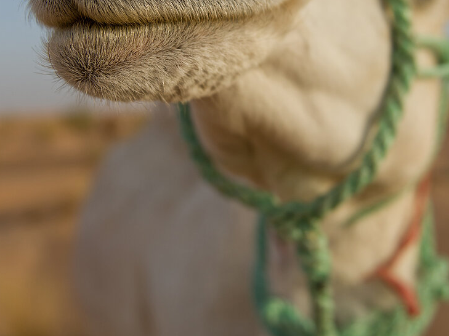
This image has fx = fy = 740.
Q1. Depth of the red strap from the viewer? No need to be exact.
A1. 0.88 m.

